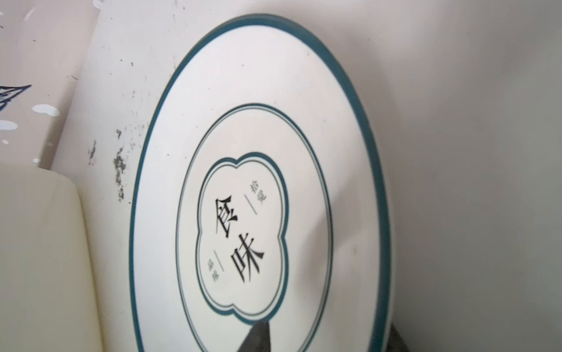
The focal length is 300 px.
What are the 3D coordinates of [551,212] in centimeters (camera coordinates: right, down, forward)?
(6.6, 0.8, 6.4)

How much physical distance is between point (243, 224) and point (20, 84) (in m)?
0.44

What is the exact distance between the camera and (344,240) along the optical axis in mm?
103

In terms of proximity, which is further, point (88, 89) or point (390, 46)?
point (88, 89)

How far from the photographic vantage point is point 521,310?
6.9cm

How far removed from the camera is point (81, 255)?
303mm

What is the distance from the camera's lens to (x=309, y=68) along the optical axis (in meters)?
0.12

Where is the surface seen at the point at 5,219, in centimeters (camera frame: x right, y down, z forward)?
(-22.4, 3.3, 28.2)

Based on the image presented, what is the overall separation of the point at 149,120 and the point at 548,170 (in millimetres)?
251

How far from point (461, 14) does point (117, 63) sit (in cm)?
32.5

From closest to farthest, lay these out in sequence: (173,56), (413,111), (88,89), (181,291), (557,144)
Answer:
(557,144)
(413,111)
(181,291)
(173,56)
(88,89)

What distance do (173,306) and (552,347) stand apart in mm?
184

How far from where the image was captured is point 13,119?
17.98 inches

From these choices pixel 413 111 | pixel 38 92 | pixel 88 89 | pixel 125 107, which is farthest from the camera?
pixel 38 92

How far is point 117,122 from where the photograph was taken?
0.30 metres

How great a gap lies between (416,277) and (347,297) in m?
0.02

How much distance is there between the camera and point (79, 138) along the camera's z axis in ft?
1.31

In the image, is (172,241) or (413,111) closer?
(413,111)

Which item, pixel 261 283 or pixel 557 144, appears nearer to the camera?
pixel 557 144

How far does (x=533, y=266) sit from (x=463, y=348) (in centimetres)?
2.9

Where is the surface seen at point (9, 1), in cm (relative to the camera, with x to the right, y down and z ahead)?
(-29.4, -18.0, 36.9)

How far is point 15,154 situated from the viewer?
490mm

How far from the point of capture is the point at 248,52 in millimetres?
146
